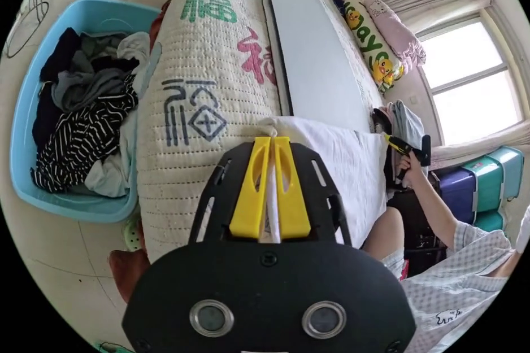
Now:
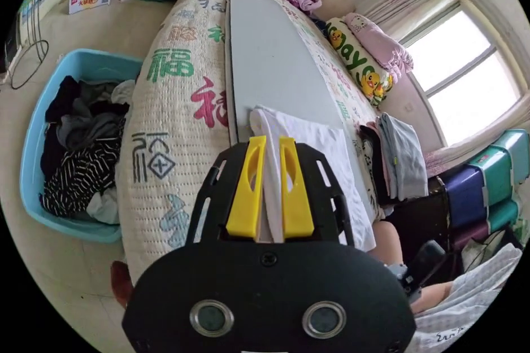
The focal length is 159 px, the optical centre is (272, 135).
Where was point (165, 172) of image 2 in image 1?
[214, 132]
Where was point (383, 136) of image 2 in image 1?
[396, 122]
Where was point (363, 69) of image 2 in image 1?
[377, 54]
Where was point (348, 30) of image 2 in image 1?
[366, 12]
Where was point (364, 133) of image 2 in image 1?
[376, 116]
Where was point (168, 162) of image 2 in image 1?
[217, 119]
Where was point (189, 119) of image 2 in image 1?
[238, 70]
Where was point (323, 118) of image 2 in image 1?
[350, 94]
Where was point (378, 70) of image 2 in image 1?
[392, 58]
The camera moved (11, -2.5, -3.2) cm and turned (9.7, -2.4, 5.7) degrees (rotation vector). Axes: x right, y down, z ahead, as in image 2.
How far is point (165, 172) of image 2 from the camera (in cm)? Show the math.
Match in image 1: (214, 132)
Lens distortion: too large to triangulate
Depth by eye: about 21.7 cm
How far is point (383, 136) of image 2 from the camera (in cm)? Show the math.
Match in image 1: (396, 122)
Lens distortion: too large to triangulate
Depth by eye: about 74.9 cm
